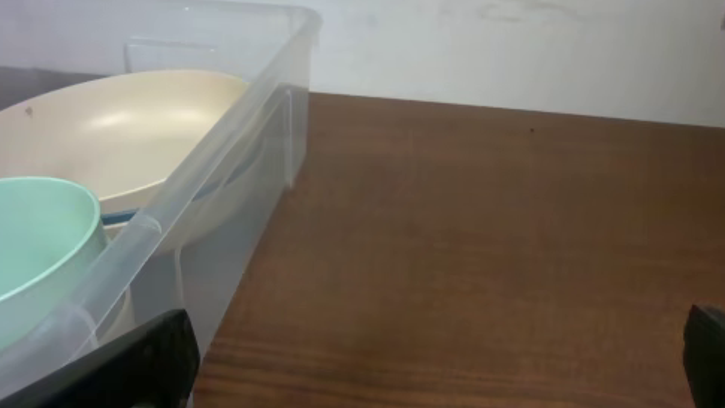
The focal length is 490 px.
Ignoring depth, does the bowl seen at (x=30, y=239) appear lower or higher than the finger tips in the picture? Higher
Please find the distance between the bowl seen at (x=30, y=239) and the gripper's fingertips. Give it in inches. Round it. About 7 inches
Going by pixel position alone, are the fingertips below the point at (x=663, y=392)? No
